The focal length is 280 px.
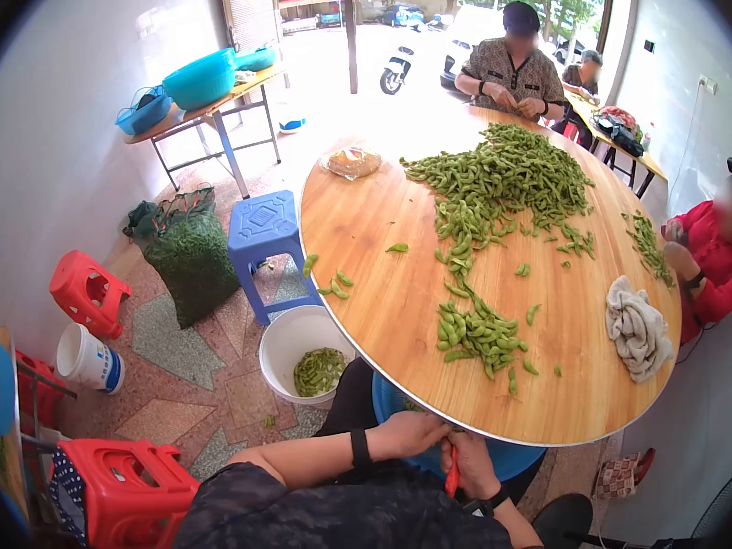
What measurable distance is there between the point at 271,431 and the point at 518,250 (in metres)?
1.11

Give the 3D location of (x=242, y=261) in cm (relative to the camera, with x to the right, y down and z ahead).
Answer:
(-45.4, -4.8, 96.2)

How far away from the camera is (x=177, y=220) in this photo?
3.440ft

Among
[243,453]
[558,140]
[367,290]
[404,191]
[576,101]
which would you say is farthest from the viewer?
[576,101]

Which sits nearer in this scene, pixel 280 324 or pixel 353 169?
pixel 353 169

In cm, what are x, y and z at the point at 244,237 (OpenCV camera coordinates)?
(-43.7, -13.6, 94.2)

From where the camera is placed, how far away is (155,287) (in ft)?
4.62

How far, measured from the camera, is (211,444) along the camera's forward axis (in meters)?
0.94

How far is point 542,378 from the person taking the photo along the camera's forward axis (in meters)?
0.36

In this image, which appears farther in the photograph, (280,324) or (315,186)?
(280,324)

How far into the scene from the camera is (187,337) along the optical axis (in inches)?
47.84

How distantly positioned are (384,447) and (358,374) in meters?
0.27

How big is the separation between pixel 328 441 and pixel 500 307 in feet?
1.15

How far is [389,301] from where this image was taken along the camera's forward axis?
1.497 feet

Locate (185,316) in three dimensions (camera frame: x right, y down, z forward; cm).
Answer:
(-91.0, 20.9, 119.1)

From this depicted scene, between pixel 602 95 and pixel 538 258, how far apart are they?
2.46m

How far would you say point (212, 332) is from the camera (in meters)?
1.23

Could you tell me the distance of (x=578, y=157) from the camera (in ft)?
2.49

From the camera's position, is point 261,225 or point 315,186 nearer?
point 315,186

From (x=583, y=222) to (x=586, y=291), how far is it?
0.776ft

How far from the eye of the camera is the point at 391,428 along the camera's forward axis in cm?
36.7

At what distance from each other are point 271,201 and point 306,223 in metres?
0.56

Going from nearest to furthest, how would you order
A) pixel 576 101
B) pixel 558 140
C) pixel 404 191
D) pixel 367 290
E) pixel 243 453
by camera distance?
pixel 243 453 → pixel 367 290 → pixel 404 191 → pixel 558 140 → pixel 576 101
